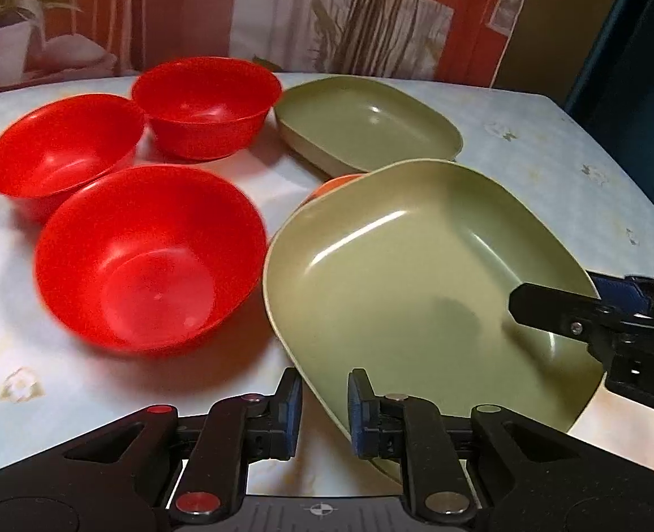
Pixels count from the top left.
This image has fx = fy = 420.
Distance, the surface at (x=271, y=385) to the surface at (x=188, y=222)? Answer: 104 mm
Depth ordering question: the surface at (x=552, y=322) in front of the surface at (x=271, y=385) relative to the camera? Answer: Yep
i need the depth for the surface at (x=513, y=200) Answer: 194 mm
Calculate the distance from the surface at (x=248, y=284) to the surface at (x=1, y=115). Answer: 365 mm
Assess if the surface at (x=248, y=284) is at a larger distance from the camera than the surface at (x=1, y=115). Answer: Nope
